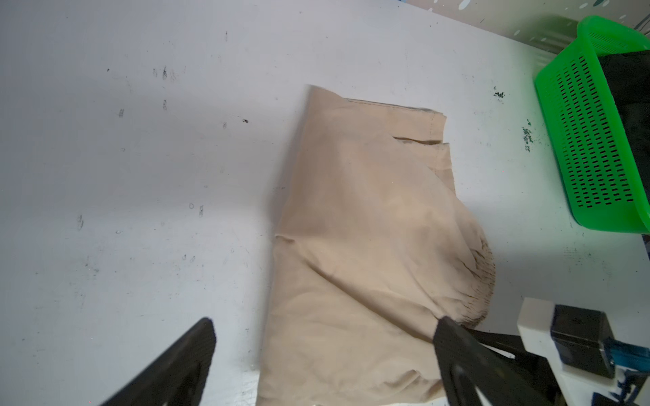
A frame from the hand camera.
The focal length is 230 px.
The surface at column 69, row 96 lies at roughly 22.5 cm from the camera.
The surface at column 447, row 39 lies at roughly 42.0 cm from the camera.
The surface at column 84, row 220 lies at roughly 20.8 cm from the camera.
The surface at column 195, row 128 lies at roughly 25.4 cm from the camera.
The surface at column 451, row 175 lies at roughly 34.5 cm from the camera.
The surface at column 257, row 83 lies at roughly 28.9 cm from the camera.
